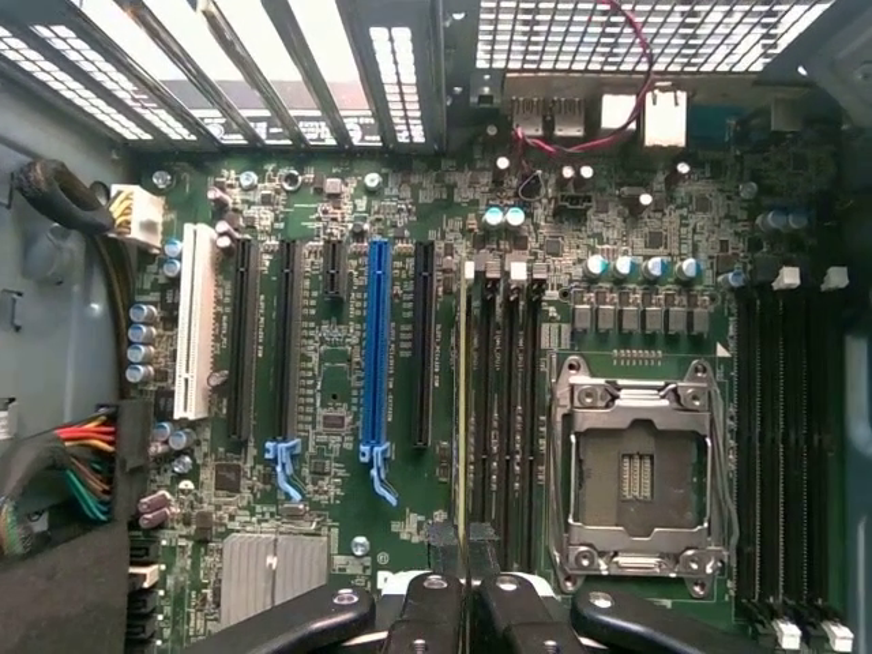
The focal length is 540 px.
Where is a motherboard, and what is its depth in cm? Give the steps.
Pixel: (500, 348)
Opposite edges: (155, 404), (837, 376)
Apparent span = √((837 − 155)² + (404 − 376)²) = 683 px
Actual span ≈ 30.7 cm
Depth = focal length × actual span / apparent span = 540 × 30.7 / 683 = 24.3 cm
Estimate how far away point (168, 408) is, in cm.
24.2
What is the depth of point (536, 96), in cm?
22.9
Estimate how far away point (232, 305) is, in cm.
23.9
